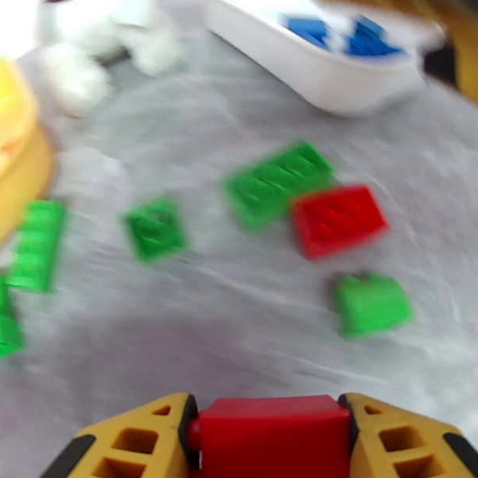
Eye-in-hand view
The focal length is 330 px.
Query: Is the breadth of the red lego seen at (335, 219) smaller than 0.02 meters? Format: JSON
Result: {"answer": false}
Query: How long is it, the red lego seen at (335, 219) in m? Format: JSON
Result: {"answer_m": 0.052}
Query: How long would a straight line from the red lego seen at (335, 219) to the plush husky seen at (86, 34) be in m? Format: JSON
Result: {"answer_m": 0.247}
